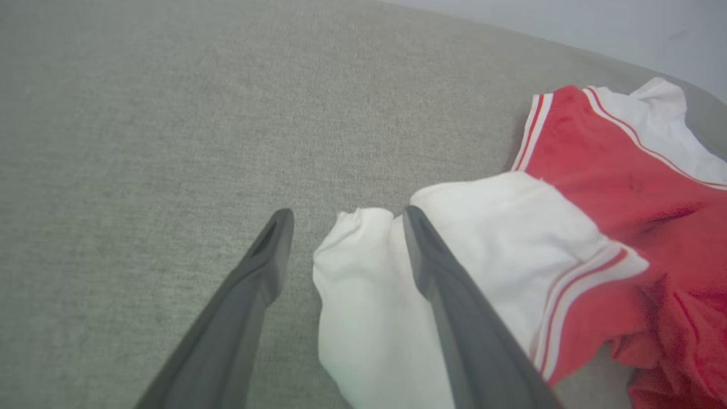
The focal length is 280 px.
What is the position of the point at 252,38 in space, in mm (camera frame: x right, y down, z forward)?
(-91, -132, 231)

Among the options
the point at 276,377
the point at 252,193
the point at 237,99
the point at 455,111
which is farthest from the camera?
the point at 455,111

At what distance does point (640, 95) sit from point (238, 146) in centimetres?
39.8

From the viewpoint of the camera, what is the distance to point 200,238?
137mm

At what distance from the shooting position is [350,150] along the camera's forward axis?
18.0 cm

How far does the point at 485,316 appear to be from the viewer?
6.3cm

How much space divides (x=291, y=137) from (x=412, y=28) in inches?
8.39

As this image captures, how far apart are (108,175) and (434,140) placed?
197 mm

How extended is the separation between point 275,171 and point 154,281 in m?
0.079

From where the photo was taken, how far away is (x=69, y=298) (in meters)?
0.116

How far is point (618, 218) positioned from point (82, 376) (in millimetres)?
304

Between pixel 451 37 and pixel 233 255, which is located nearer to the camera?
pixel 233 255

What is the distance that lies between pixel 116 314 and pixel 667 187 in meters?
0.359

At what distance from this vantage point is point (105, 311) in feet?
0.382

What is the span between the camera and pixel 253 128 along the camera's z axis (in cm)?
17.6

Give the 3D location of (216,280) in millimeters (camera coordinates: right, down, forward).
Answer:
(-68, 40, 130)

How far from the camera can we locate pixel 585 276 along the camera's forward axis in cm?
11.5

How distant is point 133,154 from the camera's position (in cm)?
15.3

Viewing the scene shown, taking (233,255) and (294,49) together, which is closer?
(233,255)

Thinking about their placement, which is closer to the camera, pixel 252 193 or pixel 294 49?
pixel 252 193

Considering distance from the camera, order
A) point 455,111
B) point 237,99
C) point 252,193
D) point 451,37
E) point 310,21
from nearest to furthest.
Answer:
point 252,193, point 237,99, point 455,111, point 310,21, point 451,37

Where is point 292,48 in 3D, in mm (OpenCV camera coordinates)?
(-57, -124, 232)

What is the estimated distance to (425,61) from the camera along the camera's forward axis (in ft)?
0.845
